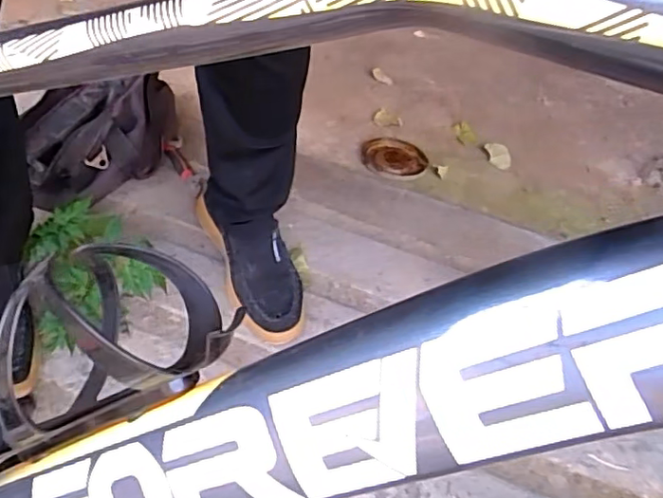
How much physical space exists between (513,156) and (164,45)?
1.110m

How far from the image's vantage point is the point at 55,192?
0.845 meters

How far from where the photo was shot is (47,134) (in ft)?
2.969

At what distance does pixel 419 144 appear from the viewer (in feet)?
3.955

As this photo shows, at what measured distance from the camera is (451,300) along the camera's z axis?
0.603ft

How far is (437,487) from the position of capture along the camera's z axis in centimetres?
67.9

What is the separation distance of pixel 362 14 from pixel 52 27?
0.115 meters

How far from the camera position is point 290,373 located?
205 millimetres

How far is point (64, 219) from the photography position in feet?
2.318

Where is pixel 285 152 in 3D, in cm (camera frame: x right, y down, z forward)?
(-6.4, -13.2, 75.9)

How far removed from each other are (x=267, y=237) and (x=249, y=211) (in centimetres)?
8.0

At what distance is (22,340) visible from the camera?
66.4 cm

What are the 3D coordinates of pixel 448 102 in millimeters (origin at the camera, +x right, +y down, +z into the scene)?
(261, -339, 1320)

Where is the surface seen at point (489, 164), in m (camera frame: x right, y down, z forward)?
(0.308, -0.174, 1.168)

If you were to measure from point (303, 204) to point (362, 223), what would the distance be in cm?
10.4

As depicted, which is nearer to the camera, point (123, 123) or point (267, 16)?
point (267, 16)

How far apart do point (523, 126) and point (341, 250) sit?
637 mm

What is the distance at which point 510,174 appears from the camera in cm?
115.4

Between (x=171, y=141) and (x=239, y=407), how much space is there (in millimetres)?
856

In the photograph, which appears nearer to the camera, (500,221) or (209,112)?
(209,112)

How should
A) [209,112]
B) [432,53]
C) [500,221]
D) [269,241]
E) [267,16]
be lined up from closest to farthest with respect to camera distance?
[267,16]
[209,112]
[269,241]
[500,221]
[432,53]

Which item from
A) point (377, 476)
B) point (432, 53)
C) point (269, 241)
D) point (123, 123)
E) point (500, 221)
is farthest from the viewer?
point (432, 53)

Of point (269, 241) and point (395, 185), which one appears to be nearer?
point (269, 241)
